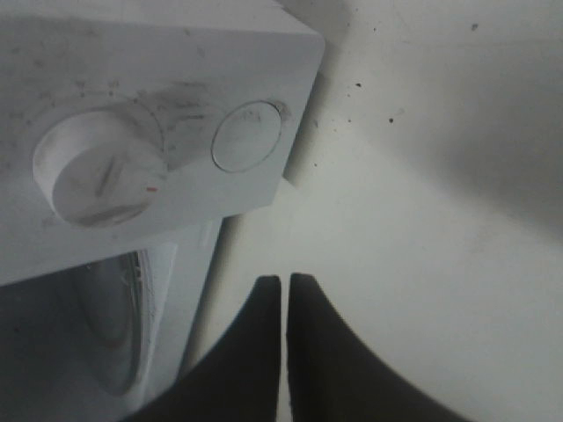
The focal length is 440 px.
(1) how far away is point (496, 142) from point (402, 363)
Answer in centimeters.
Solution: ~10.5 centimeters
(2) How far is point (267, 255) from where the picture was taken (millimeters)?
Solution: ~262 millimeters
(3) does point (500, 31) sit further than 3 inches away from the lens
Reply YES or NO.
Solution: YES
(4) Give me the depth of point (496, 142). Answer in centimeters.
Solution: ~15.1 centimeters
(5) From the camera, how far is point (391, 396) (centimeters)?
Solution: ~6.6 centimeters
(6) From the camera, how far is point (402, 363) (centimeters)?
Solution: ~19.7 centimeters
